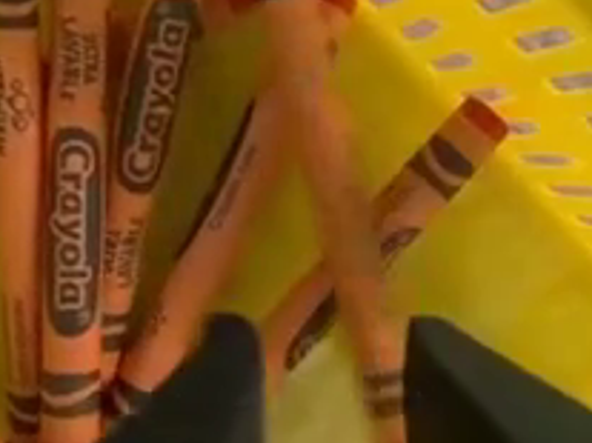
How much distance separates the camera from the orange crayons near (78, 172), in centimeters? 12.7 cm
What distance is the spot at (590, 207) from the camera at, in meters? 0.143 m
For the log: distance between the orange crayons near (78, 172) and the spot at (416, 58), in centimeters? 5.4 cm
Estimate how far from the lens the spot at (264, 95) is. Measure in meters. 0.140 m
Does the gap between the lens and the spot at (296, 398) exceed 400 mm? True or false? False
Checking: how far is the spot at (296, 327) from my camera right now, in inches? 5.5 in
